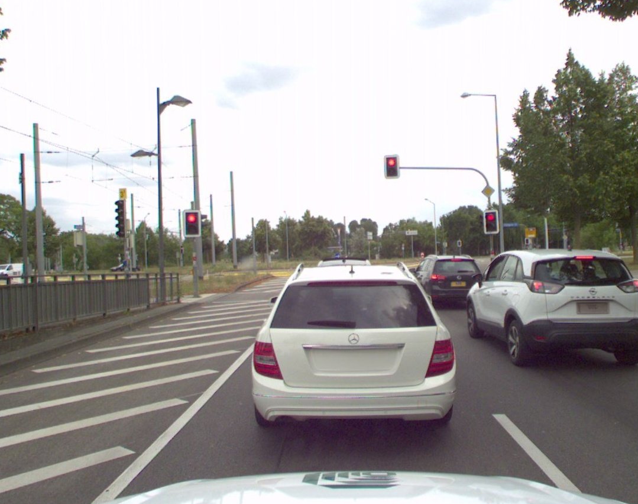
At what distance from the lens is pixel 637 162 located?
3477cm

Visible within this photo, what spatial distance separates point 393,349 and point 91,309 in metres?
9.40

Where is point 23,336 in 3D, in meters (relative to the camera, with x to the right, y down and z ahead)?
(-4.70, 1.34, 9.37)

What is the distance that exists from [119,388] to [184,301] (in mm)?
12791

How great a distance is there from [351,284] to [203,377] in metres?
3.48

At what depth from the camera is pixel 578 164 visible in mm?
30470

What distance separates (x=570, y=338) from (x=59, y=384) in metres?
6.38

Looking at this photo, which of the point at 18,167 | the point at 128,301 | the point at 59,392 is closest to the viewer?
the point at 59,392

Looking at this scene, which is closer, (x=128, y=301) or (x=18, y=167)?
(x=18, y=167)

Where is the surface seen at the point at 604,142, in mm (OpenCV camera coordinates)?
(15372, -5790, 30219)

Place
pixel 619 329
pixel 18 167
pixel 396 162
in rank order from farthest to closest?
1. pixel 396 162
2. pixel 18 167
3. pixel 619 329

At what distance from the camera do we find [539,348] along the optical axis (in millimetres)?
7376

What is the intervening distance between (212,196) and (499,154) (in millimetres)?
44245

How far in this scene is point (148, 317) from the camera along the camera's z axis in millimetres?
13578

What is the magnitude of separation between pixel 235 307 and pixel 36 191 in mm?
18868

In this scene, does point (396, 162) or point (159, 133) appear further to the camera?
point (396, 162)

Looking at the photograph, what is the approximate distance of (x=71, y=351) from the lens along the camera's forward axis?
9669 millimetres

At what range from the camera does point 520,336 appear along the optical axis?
7578mm

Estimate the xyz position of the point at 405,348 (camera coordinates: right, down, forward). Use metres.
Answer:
(0.67, 0.72, 4.35)

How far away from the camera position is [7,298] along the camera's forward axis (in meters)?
9.26

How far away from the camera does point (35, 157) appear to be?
30642 mm

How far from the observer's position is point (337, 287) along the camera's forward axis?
14.9ft

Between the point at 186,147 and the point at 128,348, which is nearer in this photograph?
the point at 128,348
